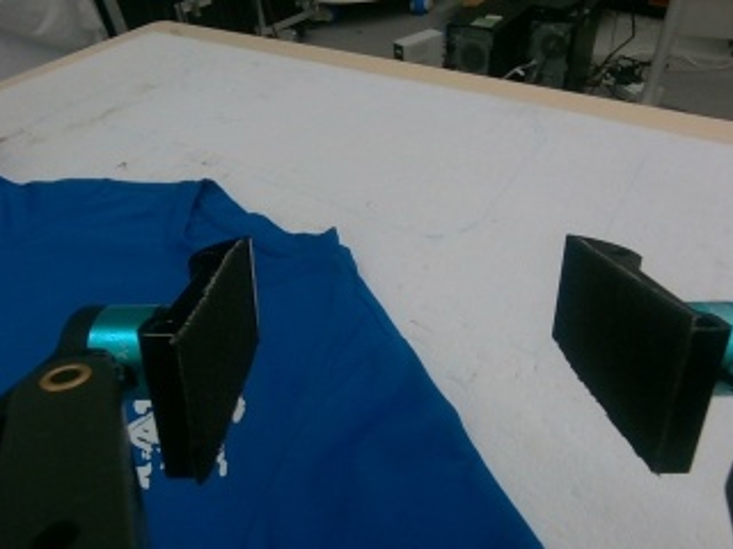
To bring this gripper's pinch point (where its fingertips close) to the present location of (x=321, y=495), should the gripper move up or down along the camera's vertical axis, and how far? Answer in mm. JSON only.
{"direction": "down", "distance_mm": 82}

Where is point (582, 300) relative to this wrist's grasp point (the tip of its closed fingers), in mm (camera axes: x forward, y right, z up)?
(-15, 36, 1)

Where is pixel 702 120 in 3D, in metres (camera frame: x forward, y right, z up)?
(0.393, 0.263, 0.121)

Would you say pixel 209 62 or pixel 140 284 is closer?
pixel 140 284

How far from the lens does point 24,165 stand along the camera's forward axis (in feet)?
1.436

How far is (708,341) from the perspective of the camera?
7.0cm

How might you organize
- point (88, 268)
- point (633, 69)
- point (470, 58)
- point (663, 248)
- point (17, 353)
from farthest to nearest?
point (633, 69) → point (470, 58) → point (88, 268) → point (663, 248) → point (17, 353)

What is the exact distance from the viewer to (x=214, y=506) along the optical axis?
19.9cm

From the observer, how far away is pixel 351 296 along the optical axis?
0.890 feet

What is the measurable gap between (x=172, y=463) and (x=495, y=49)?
5.538 ft

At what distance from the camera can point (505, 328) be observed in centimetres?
25.8

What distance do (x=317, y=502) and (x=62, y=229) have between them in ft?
0.917

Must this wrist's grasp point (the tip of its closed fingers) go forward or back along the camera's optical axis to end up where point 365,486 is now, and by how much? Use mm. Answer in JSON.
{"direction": "forward", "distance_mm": 86}

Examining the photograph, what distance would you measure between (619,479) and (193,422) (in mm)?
187

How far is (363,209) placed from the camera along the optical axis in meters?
0.343

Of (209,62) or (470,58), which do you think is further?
(470,58)

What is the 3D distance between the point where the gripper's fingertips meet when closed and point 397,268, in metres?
0.185

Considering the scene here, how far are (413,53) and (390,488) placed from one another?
189.9 cm

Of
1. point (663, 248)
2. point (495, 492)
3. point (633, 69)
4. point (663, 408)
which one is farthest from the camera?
point (633, 69)

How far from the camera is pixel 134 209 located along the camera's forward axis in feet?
1.187

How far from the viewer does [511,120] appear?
1.367ft

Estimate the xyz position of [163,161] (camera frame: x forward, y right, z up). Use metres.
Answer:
(0.419, -0.172, 0.097)

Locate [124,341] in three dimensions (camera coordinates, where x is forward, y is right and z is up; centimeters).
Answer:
(7.7, -3.8, -1.1)

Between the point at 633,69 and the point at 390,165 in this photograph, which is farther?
the point at 633,69

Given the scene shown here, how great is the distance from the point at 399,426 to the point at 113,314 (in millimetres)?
157

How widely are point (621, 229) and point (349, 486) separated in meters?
0.225

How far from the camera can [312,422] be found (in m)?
0.222
